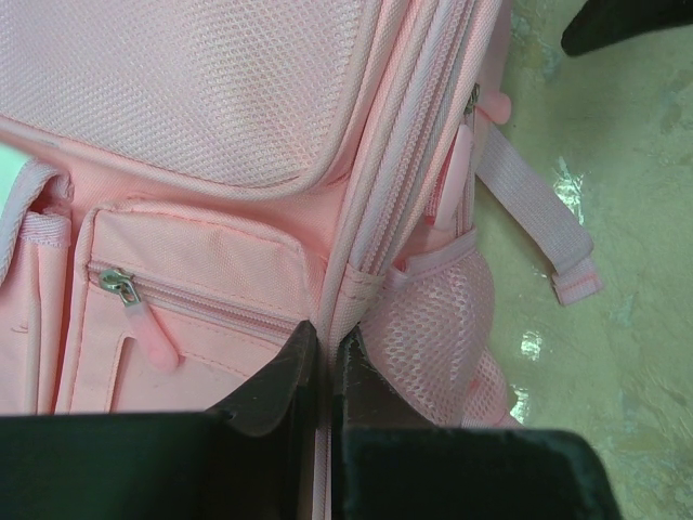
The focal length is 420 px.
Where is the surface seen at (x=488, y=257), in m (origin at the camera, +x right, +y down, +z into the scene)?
(0.087, -0.004, 0.271)

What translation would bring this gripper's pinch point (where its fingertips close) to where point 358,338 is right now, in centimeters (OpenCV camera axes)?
(1.0, -0.3, -2.5)

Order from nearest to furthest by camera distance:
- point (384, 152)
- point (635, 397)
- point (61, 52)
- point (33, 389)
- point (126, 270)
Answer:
point (384, 152) < point (61, 52) < point (126, 270) < point (33, 389) < point (635, 397)

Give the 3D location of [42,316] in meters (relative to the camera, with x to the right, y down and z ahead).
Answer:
(-0.129, 0.022, 0.173)

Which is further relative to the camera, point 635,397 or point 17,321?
point 635,397

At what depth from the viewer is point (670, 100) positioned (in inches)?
9.78

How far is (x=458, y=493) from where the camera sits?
0.030m

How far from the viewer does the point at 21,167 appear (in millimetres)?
154

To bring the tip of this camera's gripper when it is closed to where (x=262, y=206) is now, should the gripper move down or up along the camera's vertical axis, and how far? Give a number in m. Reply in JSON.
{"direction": "up", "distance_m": 0.043}

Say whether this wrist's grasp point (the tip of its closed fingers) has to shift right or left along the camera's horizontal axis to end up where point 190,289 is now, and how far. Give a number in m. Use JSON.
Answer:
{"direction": "left", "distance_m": 0.051}

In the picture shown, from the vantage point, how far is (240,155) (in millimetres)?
125

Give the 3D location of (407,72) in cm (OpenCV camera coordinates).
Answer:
(1.4, -5.1, 11.1)

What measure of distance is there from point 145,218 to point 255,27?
0.075 metres

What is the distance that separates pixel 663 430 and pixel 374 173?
26.1 cm

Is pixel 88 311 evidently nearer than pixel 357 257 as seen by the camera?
No

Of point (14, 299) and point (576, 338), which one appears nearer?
point (14, 299)

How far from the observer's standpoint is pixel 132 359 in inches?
6.78

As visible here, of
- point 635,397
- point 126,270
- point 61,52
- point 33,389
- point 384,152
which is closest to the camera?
point 384,152

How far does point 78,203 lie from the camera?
0.163m

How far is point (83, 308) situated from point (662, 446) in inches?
12.71

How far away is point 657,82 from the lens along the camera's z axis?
0.818ft

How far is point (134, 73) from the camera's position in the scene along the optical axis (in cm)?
12.9

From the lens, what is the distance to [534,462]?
0.102 feet

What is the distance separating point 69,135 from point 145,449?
147mm

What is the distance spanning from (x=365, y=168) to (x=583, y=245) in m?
0.192

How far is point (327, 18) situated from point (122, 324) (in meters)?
0.136

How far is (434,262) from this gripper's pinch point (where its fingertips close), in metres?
0.045
